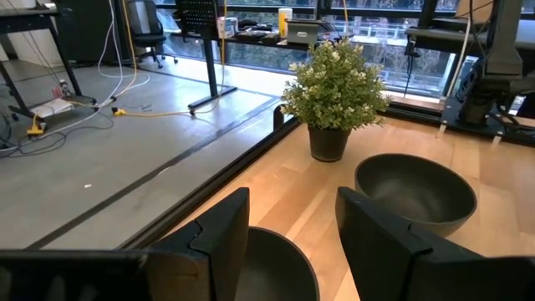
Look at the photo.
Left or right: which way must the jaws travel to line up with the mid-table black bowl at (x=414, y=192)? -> right
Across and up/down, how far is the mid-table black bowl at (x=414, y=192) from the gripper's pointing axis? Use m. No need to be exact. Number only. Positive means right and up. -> (0.22, -0.15)
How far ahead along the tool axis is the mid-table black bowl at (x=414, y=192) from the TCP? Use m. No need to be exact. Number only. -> 0.29
